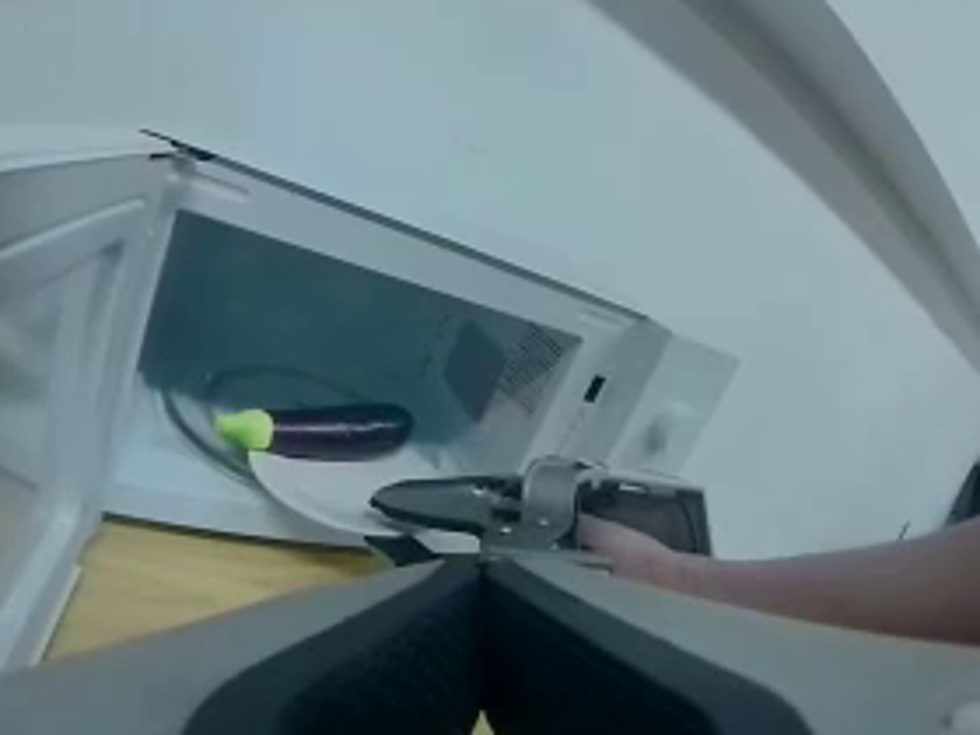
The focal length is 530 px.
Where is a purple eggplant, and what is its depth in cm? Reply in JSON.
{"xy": [316, 432], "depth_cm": 39.1}
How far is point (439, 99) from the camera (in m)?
0.590
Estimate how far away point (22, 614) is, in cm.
17.5
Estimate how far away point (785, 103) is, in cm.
80.6
